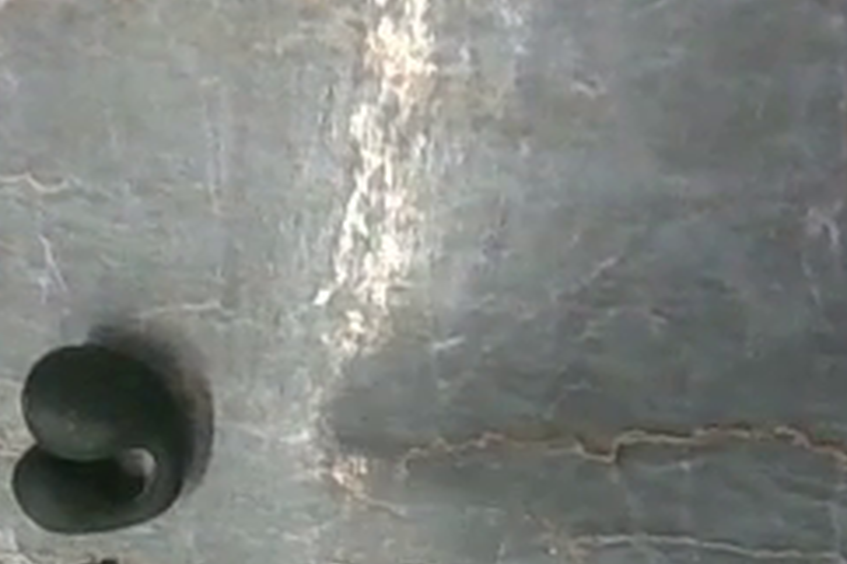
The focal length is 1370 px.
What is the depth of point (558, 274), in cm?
15.1
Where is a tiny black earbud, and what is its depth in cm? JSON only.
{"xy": [110, 464], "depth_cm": 17.8}
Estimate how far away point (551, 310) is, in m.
0.153
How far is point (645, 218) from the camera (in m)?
0.145
